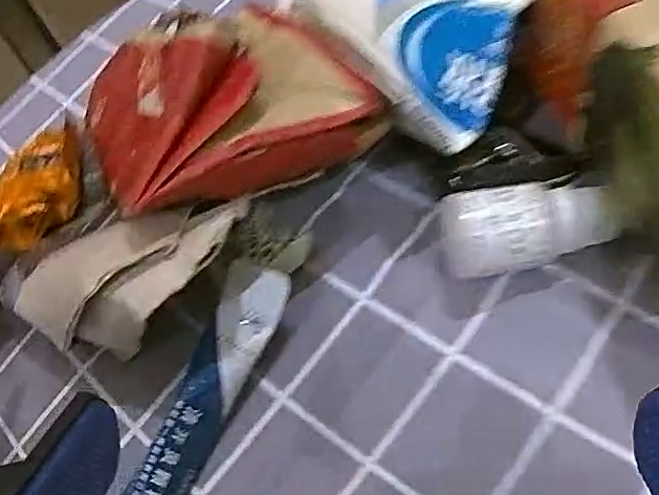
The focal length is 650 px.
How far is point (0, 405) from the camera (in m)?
0.201
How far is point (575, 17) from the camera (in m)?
0.161
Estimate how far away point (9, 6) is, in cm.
74.5
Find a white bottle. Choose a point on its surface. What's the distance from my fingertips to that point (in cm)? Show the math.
Where the fingertips would meet: pixel (383, 392), depth ≈ 12.9 cm
White bottle: pixel (499, 227), depth ≈ 17.2 cm
Ahead = object depth - fingertip depth = 17.2 - 12.9 = 4.3 cm
Right of the fingertips ≈ 3.1 cm
Down from the fingertips ≈ -3.3 cm
Straight-line distance = sqrt(ahead^2 + right^2 + down^2) = sqrt(4.3^2 + 3.1^2 + (-3.3)^2) = 6.2 cm
